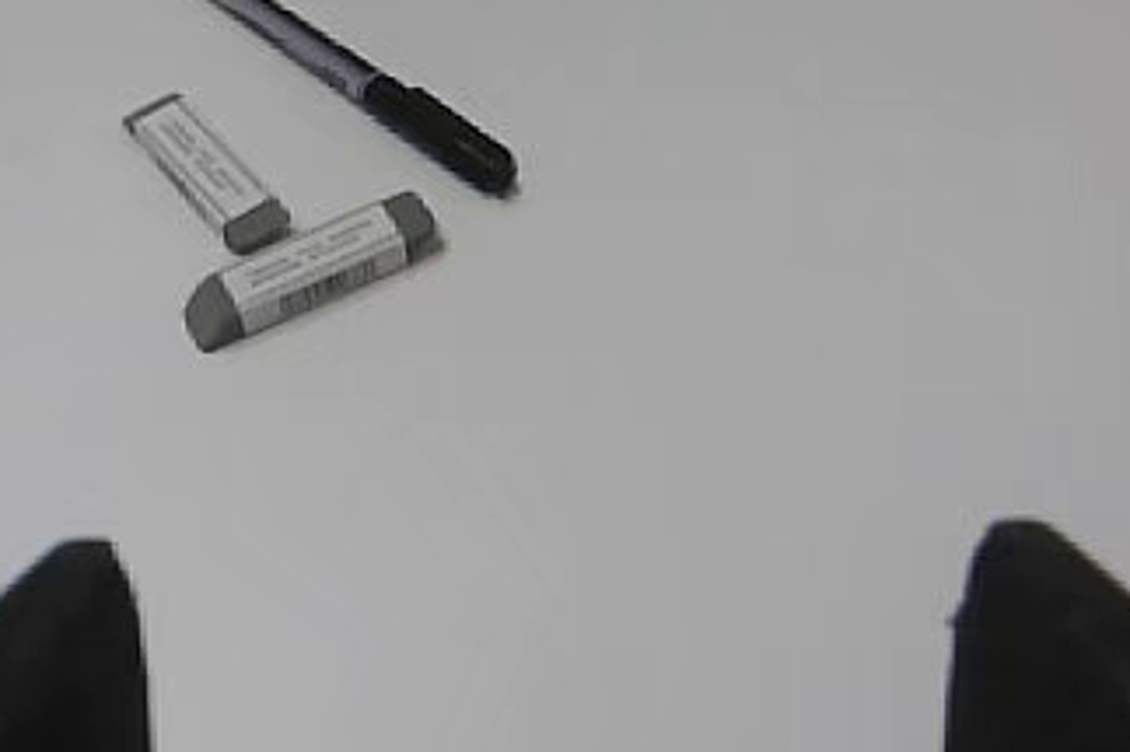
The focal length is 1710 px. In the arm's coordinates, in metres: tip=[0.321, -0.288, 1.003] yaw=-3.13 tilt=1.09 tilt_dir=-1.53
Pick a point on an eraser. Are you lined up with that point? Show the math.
Eraser: at (376, 243)
Where the gripper would land if it went straight down: below the image
Offset right in the image ~ -0.049 m
Offset up in the image ~ 0.218 m
Image right, in the arm's axes = (cos(yaw), sin(yaw)) = (cos(-3.13), sin(-3.13)) = (-1.000, -0.012)
Image up, in the arm's axes = (-sin(yaw), cos(yaw)) = (0.012, -1.000)
Move = offset right * image right + offset up * image up = -0.049 * (-1.000, -0.012) + 0.218 * (0.012, -1.000) = (0.052, -0.217) m
Goal = tip + move = (0.321, -0.288) + (0.052, -0.217) = (0.373, -0.505) m
Length of the move = sqrt(0.052**2 + (-0.217)**2) = 0.223 m
Lined up (within 0.02 m)? 0.223 >= 0.02, so no
